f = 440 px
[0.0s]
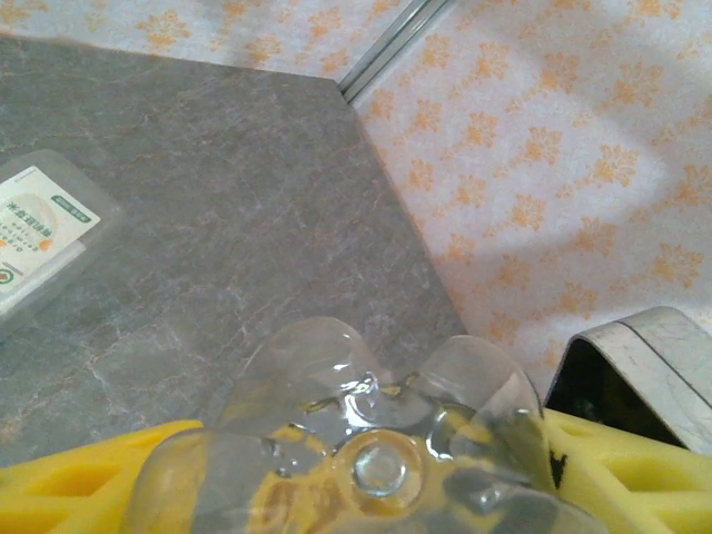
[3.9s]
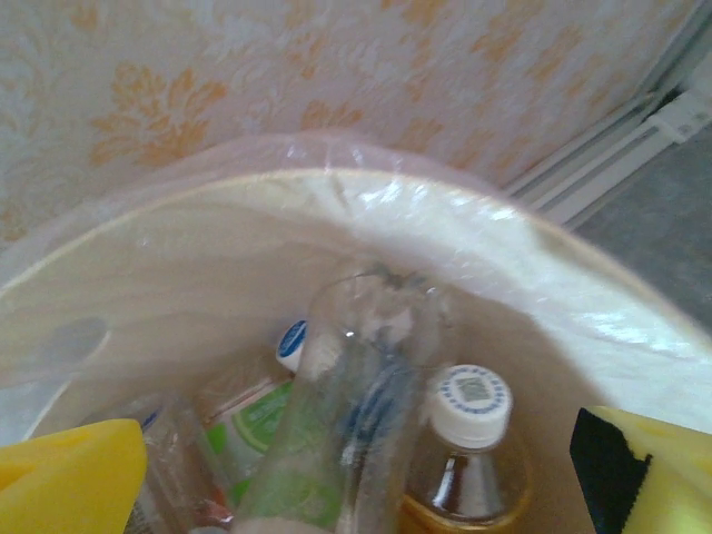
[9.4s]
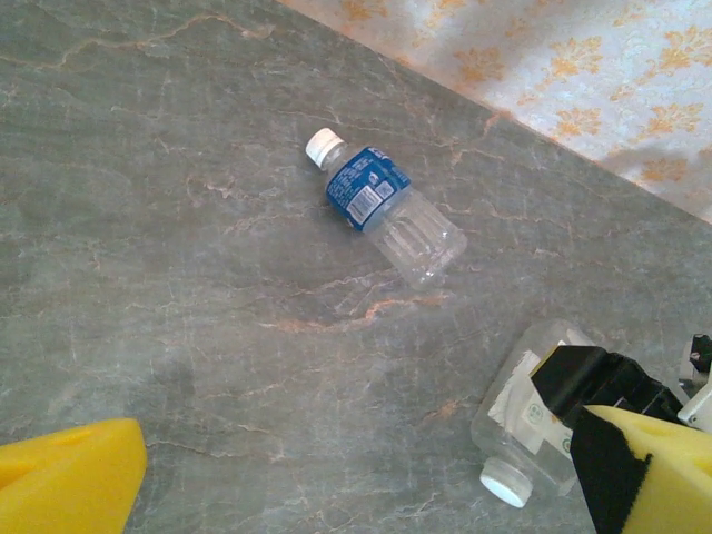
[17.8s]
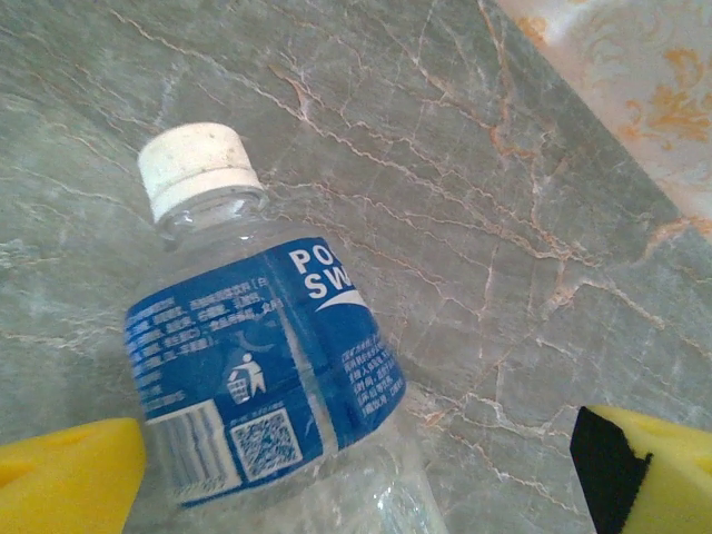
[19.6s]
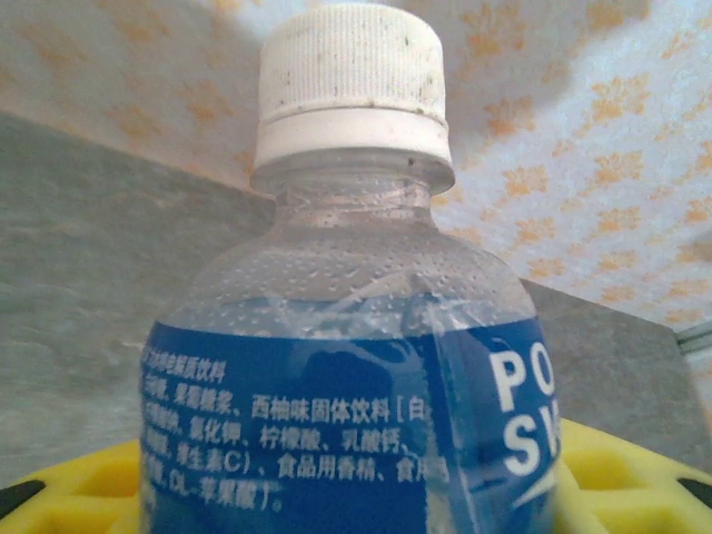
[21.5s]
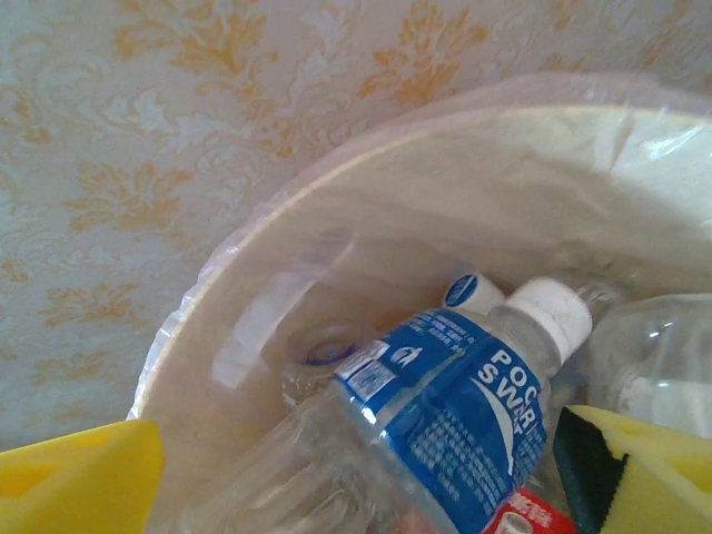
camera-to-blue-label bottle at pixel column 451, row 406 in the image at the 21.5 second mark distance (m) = 0.13
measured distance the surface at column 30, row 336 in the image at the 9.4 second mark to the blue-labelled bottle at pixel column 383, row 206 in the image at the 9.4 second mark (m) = 0.27
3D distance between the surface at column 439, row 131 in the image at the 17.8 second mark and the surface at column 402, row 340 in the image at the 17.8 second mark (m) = 0.09
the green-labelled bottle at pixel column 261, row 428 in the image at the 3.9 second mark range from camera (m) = 0.23
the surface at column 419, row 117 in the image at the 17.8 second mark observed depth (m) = 0.18
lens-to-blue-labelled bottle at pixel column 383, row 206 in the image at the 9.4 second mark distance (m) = 0.35
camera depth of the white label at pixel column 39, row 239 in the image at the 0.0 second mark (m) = 0.31
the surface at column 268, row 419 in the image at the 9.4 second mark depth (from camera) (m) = 0.34
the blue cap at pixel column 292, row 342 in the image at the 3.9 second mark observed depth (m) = 0.25
